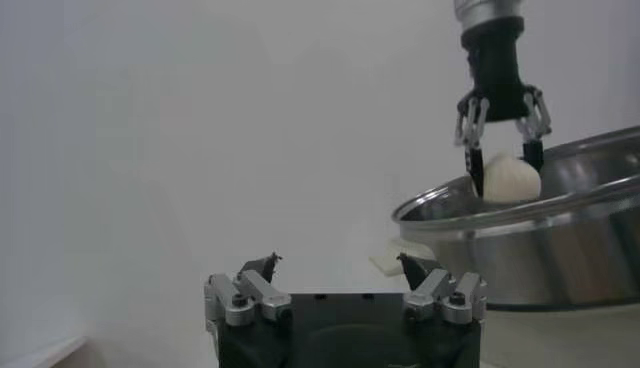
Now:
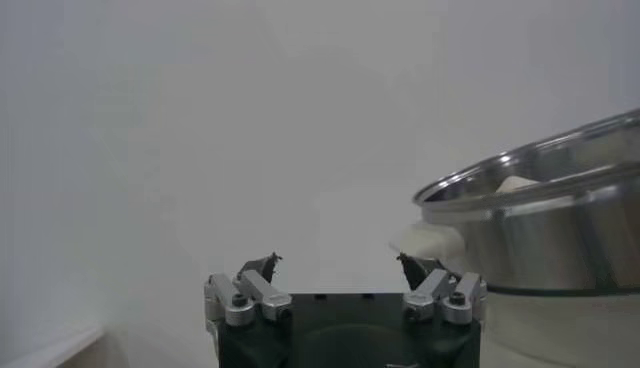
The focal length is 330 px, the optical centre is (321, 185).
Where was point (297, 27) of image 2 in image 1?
[285, 40]
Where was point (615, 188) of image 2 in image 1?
[570, 215]
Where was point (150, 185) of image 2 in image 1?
[136, 193]
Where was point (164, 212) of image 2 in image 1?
[150, 220]
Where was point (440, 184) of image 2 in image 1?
[417, 200]
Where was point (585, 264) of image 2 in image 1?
[545, 283]
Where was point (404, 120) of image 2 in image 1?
[388, 133]
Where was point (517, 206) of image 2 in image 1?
[486, 228]
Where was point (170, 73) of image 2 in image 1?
[158, 82]
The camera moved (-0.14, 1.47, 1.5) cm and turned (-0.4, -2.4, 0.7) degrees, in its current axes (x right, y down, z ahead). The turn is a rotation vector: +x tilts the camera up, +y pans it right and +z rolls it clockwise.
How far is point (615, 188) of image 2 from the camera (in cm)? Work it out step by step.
Match in image 1: (570, 215)
Lens distortion: small
Corrected for the turn = (570, 215) rotated by (0.4, 2.4, -0.7) degrees = (593, 210)
Shift in x = 593 - 615 = -22 px
Pixels from centre = 593 - 321 = 272 px
Depth = (focal length * move right - pixels from centre * move ahead) / shift = (330 * (-0.14) - 272 * 1.5) / (-22) = (-46.2 - 408) / (-22) = -454.2 / (-22) = 20.6 cm
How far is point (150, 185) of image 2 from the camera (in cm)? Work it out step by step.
Match in image 1: (136, 193)
Lens distortion: small
Corrected for the turn = (136, 193) rotated by (0.4, 2.4, -0.7) degrees = (154, 193)
Shift in y = 193 - 185 = 8 px, too small to triangulate
Estimated depth: about 63.4 cm
